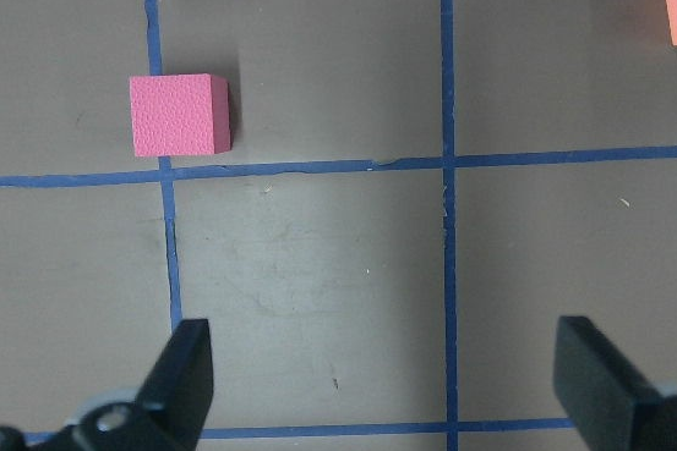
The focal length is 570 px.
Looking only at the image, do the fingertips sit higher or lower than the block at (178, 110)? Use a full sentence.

In the image, the fingertips appear lower than the block at (178, 110).

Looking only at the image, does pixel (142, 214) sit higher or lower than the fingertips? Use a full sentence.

Pixel (142, 214) is higher in the image.

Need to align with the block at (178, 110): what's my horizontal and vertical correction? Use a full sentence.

Lining up the fingers on the block at (178, 110) means moving them 13.7 centimeters to the left and 4.1 centimeters up.

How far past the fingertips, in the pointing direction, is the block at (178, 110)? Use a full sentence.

To be level with the block at (178, 110), the gripper must still advance 26.9 centimeters.

